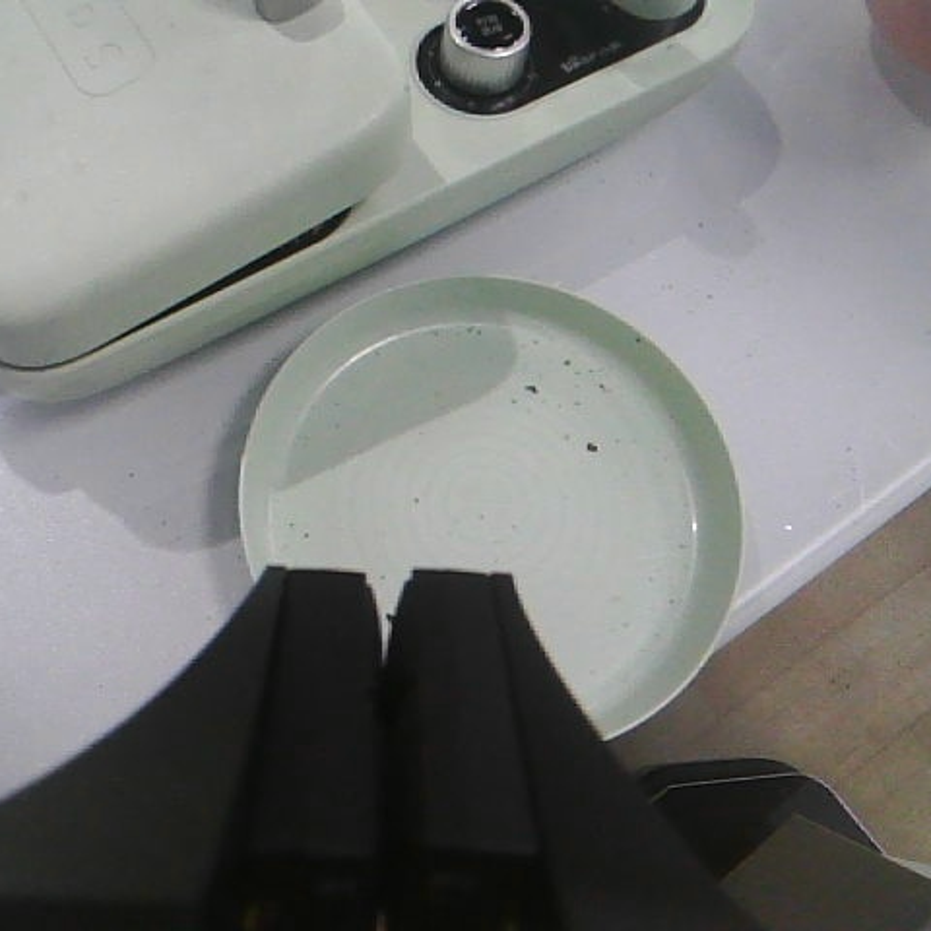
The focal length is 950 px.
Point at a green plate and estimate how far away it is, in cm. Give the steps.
Location: (485, 425)
Endpoints: (279, 371), (735, 583)
Apparent span = √((735 − 279)² + (583 − 371)²) = 503 px
Real span ≈ 18.4 cm
Depth = focal length × real span / apparent span = 950 × 18.4 / 503 = 34.8 cm
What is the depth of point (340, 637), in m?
0.099
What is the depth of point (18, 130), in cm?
29.8
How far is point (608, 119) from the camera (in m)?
0.385
